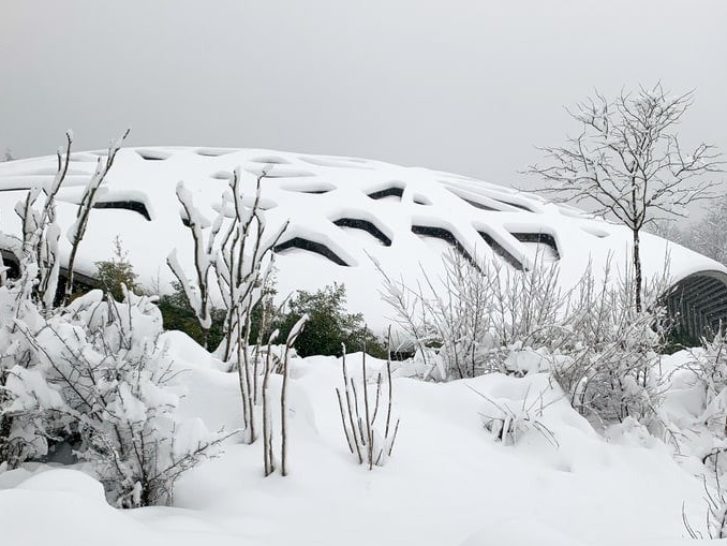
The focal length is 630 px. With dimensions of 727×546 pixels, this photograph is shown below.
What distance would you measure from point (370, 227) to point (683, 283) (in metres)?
13.2

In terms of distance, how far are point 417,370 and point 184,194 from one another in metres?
2.76

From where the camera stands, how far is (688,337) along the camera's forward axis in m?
23.2

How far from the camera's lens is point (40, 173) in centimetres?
2380

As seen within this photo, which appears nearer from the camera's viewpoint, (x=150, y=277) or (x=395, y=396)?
(x=395, y=396)

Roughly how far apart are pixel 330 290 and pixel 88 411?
13402 millimetres

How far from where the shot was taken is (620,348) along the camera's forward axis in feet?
16.2

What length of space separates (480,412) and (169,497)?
226cm

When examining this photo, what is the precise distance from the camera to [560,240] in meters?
23.1

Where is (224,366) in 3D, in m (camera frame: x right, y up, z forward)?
(-0.92, -0.62, 4.21)

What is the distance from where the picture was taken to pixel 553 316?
5.58 m

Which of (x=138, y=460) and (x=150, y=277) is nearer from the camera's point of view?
(x=138, y=460)

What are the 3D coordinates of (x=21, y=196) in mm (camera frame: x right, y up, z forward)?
(-10395, 2312, 19675)

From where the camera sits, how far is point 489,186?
30.3 meters

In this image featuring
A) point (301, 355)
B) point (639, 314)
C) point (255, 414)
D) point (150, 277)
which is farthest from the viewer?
point (150, 277)

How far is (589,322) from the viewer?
208 inches

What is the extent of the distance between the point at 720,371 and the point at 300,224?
16058mm

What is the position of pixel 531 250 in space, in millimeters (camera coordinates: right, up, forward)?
(6137, 822, 22802)

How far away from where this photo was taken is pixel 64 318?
312 cm

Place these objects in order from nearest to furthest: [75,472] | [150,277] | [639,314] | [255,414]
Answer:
[75,472], [255,414], [639,314], [150,277]

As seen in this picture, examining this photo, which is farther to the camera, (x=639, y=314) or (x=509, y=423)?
(x=639, y=314)

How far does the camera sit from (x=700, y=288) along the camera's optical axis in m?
27.5

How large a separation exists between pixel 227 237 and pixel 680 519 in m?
3.23
